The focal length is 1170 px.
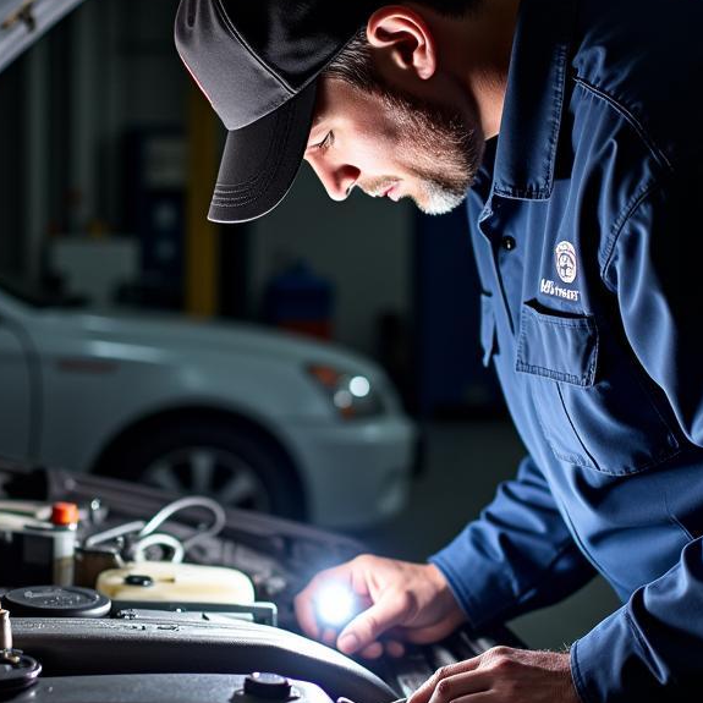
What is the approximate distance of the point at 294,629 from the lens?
5.48 feet

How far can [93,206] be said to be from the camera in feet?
31.7

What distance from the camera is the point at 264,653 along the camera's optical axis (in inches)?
49.1

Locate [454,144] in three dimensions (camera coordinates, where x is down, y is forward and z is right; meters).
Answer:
(-0.25, 1.41, 0.12)

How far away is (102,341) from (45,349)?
0.63ft

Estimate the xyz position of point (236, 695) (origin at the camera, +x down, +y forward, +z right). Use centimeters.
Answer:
(33, 111, -11)

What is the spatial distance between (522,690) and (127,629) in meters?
0.43

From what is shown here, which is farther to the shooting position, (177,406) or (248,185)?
(177,406)

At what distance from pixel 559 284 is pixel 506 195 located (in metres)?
0.13

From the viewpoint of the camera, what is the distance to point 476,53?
1.38m

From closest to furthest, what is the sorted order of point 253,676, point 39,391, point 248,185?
1. point 253,676
2. point 248,185
3. point 39,391

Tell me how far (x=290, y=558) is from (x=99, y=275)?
7.04 meters

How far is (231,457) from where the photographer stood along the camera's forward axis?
4039 mm

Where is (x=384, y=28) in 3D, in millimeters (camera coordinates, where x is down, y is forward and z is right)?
(-362, 1313, 37)

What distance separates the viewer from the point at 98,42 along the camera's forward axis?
31.5 ft

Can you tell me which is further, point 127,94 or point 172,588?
point 127,94

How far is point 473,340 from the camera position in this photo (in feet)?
29.5

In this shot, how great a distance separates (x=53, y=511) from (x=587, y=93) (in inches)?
37.4

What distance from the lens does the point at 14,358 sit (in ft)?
12.7

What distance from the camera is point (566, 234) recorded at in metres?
1.26

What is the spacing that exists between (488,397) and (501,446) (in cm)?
144

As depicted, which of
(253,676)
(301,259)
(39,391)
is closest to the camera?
(253,676)

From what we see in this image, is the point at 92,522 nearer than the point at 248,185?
No
